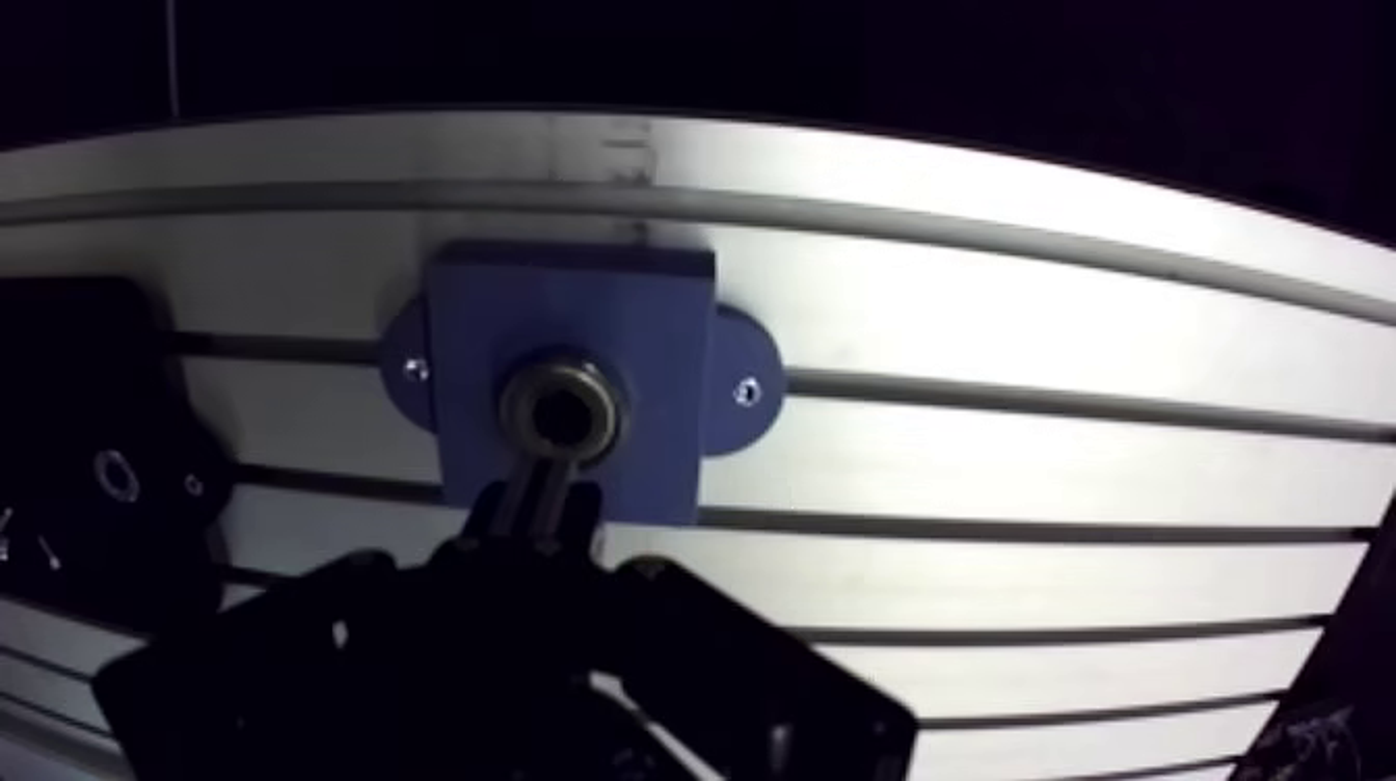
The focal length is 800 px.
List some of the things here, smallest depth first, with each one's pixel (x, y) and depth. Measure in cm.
blue mounting block: [692, 376], 20.6 cm
metal screw: [416, 370], 22.6 cm
metal screw: [748, 391], 22.8 cm
metal ring: [115, 474], 24.9 cm
black plastic part: [113, 487], 25.2 cm

